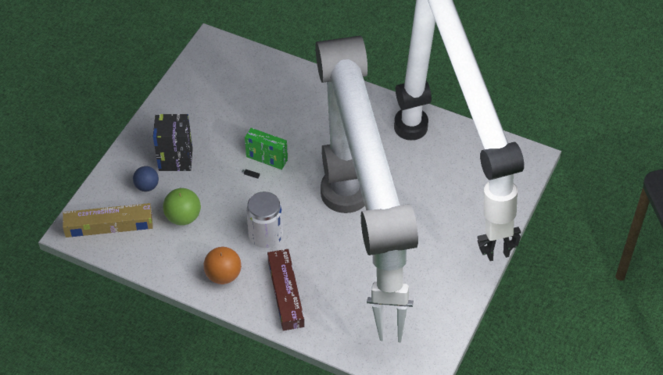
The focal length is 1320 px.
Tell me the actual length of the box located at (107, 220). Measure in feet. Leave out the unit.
0.6
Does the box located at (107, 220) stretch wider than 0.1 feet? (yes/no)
Yes.
